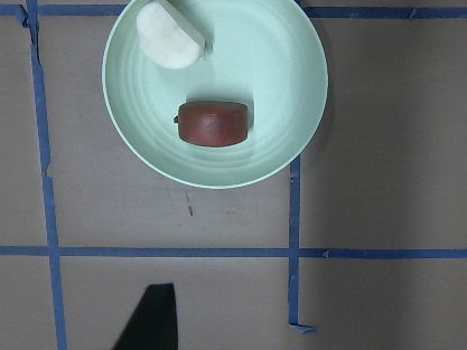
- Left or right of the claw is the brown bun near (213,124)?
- Left
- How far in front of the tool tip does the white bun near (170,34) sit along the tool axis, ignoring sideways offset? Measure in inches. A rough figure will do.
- About 12 inches
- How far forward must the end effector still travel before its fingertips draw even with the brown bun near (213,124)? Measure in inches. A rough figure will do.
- About 12 inches
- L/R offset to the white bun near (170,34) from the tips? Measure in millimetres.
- 120 millimetres left
